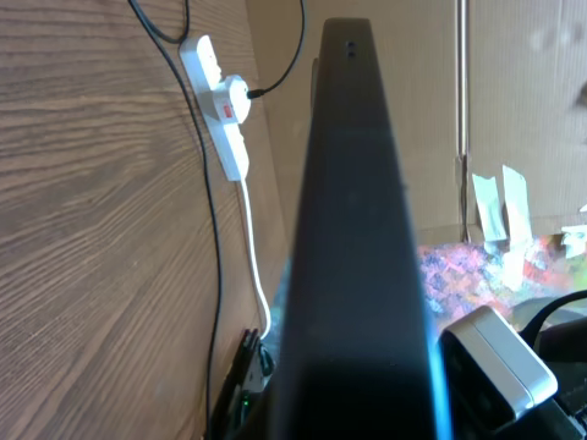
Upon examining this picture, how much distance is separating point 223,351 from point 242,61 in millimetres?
529

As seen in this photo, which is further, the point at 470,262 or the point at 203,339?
the point at 470,262

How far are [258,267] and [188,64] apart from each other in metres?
0.36

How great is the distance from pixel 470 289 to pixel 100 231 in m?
0.93

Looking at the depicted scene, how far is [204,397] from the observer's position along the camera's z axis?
1.531ft

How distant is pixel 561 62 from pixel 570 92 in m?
0.07

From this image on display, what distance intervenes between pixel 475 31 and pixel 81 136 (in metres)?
0.79

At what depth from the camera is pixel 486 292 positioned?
1.00 meters

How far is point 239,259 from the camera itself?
2.053 feet

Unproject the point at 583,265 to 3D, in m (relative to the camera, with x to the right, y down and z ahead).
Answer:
(0.731, 0.116, 0.945)

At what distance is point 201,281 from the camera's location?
0.48 m

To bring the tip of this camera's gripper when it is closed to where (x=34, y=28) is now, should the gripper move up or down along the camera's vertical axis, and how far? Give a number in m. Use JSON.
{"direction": "up", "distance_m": 0.160}

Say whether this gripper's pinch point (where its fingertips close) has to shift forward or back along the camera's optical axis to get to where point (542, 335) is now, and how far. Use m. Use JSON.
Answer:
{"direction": "forward", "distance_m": 0.137}

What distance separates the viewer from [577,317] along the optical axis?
0.23 metres

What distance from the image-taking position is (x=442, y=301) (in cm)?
102.2

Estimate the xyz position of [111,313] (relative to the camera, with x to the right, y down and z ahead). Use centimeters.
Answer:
(-14.2, 7.4, 32.1)

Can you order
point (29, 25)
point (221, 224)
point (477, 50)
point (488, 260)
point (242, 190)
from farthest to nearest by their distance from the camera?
point (488, 260) > point (477, 50) > point (242, 190) > point (221, 224) > point (29, 25)

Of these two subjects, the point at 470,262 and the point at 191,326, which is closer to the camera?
the point at 191,326

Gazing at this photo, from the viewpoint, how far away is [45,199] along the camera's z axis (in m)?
0.27

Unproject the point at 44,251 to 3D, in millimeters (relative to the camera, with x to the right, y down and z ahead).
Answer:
(-158, 20, 262)

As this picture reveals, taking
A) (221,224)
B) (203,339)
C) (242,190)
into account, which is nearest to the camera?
(203,339)

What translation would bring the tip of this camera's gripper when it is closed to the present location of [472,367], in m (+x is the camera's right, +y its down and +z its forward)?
(0.067, 0.026, 0.061)

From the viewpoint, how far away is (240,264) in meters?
0.63

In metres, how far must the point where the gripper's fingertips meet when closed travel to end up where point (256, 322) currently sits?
0.60

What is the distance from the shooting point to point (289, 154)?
3.045 feet

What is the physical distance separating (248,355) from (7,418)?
380 mm

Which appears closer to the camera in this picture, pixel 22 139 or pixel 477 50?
pixel 22 139
